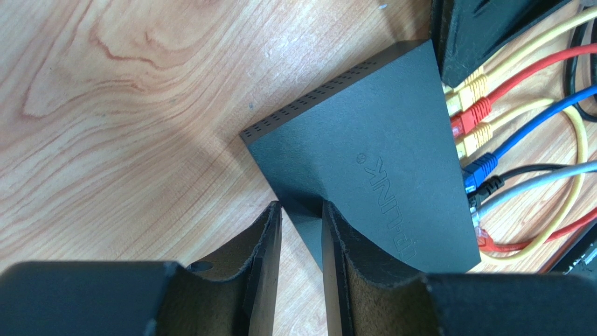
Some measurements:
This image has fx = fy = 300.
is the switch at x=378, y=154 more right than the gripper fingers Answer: Yes
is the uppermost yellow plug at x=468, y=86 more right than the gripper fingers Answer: Yes
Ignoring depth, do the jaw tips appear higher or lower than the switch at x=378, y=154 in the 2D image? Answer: Lower
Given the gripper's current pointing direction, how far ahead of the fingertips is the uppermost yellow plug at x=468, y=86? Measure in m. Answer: 0.065 metres
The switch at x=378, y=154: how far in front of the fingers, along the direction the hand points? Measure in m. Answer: 0.022 metres
